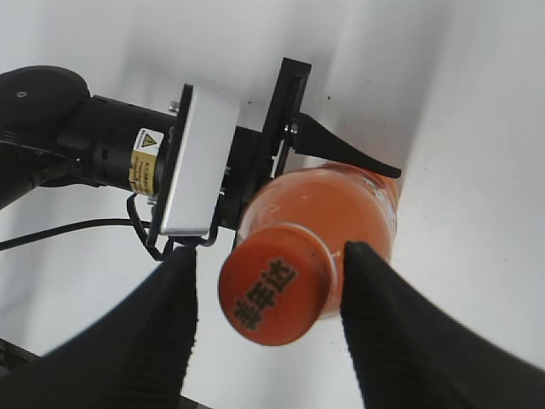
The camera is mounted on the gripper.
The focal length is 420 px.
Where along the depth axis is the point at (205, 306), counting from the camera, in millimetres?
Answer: 439 mm
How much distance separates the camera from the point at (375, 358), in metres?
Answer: 0.091 m
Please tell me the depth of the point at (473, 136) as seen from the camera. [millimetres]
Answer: 348 mm
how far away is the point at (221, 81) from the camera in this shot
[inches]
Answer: 16.1 in
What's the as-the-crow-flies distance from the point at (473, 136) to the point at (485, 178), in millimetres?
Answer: 36 mm
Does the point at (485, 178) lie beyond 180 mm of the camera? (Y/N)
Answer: Y
